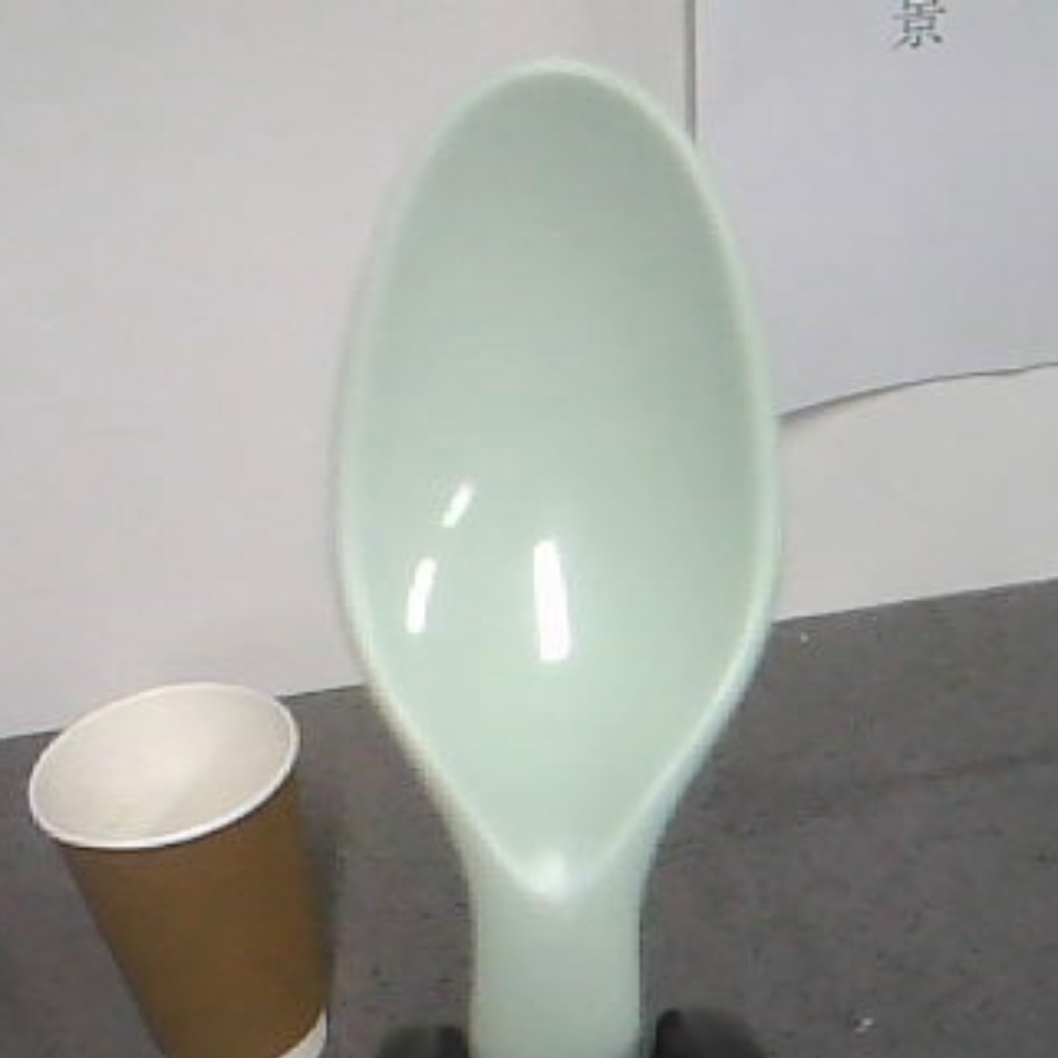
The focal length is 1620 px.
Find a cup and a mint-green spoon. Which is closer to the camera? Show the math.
Cup: at (196, 894), depth ≈ 51.0 cm
Mint-green spoon: at (558, 594), depth ≈ 12.8 cm
Compare the depths: 12.8 < 51.0
Answer: mint-green spoon
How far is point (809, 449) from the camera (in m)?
0.751
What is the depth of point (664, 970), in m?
0.606
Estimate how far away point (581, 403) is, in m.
0.136
